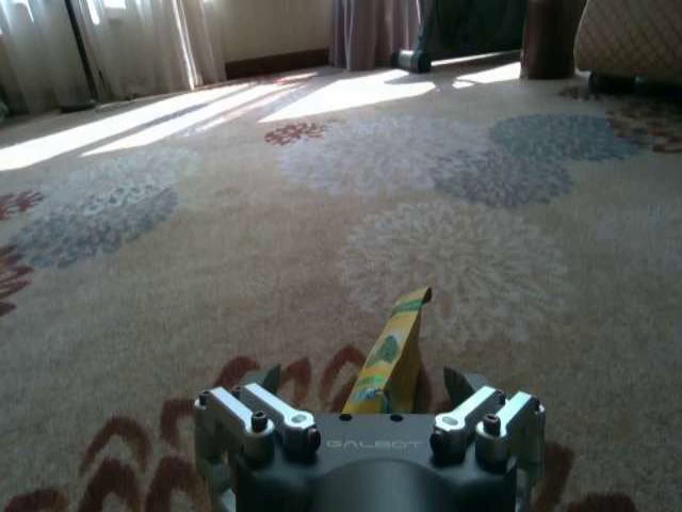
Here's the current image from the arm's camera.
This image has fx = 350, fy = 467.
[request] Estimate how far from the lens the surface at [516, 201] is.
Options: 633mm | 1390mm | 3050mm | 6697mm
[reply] 633mm
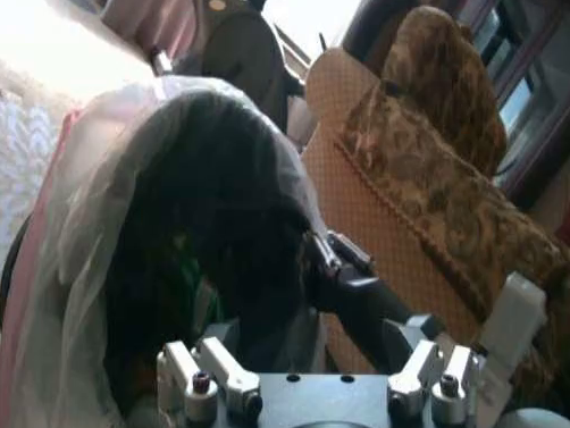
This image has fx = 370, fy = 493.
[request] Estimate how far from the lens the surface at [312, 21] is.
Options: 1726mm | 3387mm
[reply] 3387mm
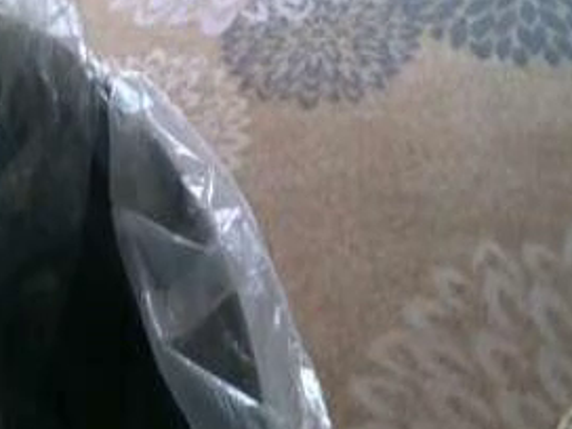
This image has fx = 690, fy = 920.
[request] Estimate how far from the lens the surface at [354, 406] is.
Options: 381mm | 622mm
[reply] 622mm
